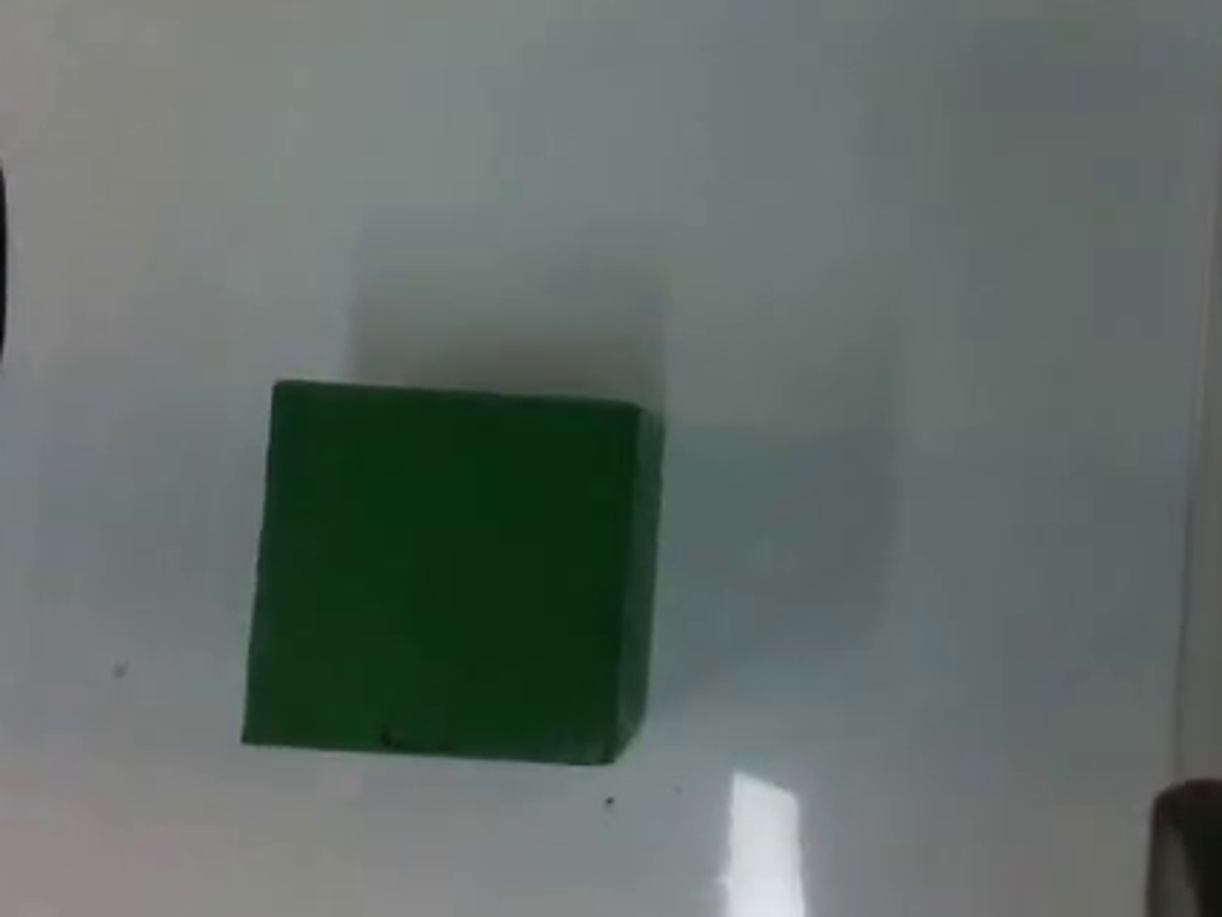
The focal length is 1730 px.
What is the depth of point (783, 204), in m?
0.29
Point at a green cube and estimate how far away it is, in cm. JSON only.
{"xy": [458, 549], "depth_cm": 23.1}
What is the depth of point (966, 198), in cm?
28.4
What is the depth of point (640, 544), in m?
0.25
